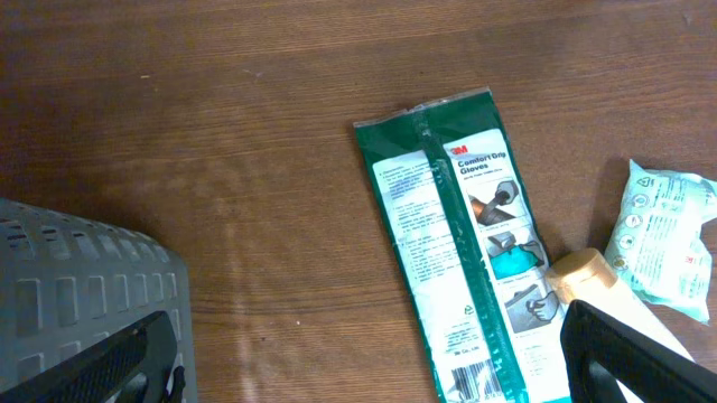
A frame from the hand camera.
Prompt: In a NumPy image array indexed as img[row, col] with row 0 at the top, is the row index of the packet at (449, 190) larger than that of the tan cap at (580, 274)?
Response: no

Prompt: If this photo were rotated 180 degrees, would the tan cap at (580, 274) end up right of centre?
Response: no

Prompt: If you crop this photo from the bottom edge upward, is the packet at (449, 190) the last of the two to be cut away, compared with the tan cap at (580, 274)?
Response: yes

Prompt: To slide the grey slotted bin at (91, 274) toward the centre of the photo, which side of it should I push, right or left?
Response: left

